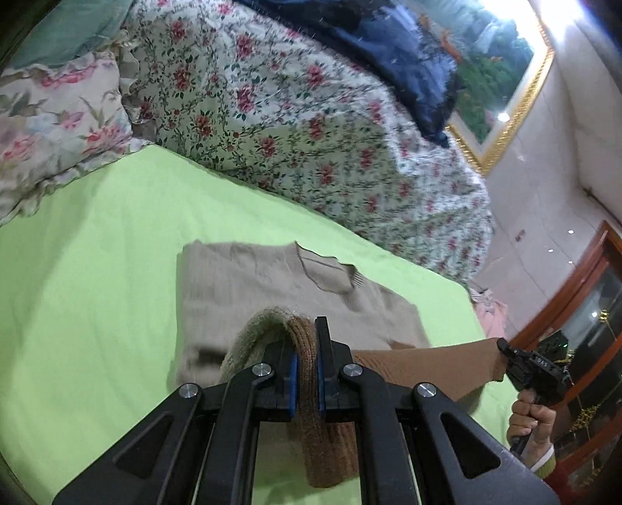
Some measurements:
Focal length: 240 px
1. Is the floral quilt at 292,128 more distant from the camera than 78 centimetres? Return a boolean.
False
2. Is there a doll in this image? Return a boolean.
False
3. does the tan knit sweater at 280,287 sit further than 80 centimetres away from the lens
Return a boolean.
False
